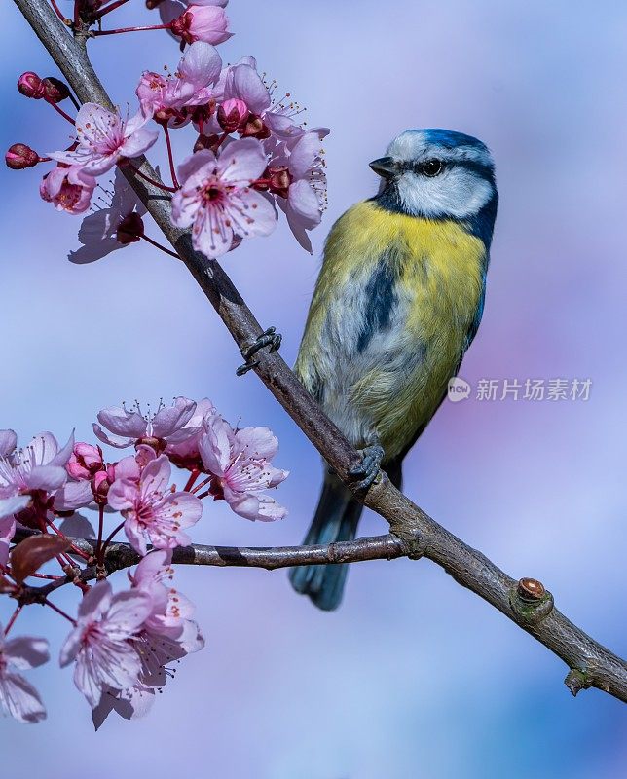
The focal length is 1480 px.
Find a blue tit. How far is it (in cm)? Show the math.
Location: (395, 316)
Edges: (313, 601), (446, 129)
Span in the image = sqrt((446 - 313)**2 + (601 - 129)**2) = 490 px
Actual span ~ 11.2 cm
Distance = focal length * actual span / span in the image = 1480 * 11.2 / 490 = 33.8 cm
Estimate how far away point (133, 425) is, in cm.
23.2
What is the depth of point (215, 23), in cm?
24.4
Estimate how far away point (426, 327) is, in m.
0.331
